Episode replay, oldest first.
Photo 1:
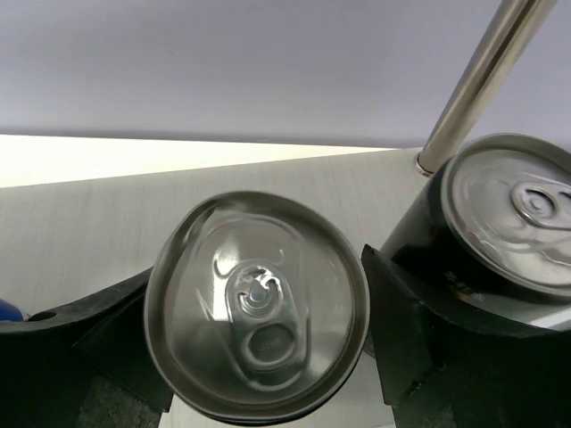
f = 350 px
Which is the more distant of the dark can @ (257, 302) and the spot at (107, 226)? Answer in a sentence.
The spot at (107, 226) lies farther out.
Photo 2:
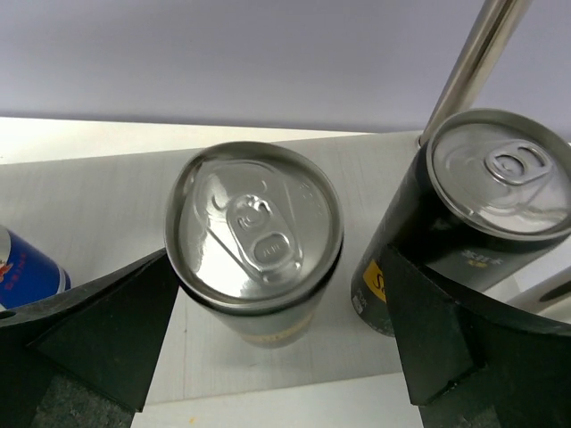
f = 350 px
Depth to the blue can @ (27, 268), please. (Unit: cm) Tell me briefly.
Approximately 19.9 cm.
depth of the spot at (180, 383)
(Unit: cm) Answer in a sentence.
The depth is 21.1 cm.
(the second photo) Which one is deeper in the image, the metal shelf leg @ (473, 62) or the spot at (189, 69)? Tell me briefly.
The spot at (189, 69).
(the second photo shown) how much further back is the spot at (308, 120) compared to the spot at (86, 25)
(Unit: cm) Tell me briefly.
Estimated 8.9 cm.
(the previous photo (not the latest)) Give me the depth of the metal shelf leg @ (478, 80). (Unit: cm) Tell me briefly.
Around 21.8 cm.
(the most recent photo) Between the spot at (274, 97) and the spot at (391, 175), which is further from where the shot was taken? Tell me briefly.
Probably the spot at (274, 97).
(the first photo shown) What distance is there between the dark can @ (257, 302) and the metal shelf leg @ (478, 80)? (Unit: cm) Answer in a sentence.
The distance is about 20.9 cm.
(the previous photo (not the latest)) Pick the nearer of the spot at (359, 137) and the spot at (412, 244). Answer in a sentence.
That would be the spot at (412, 244).
